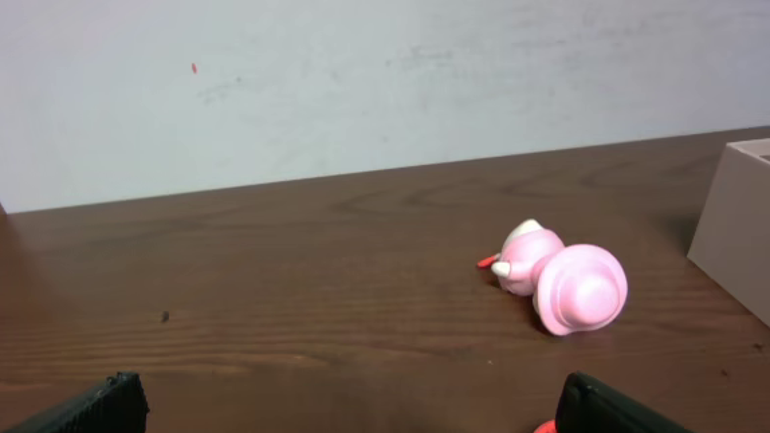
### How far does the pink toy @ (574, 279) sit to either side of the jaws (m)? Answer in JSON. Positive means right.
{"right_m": 0.156}

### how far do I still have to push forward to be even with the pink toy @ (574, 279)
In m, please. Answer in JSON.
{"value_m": 0.182}

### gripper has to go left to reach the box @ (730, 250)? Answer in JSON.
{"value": false}

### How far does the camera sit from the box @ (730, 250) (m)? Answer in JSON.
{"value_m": 0.321}

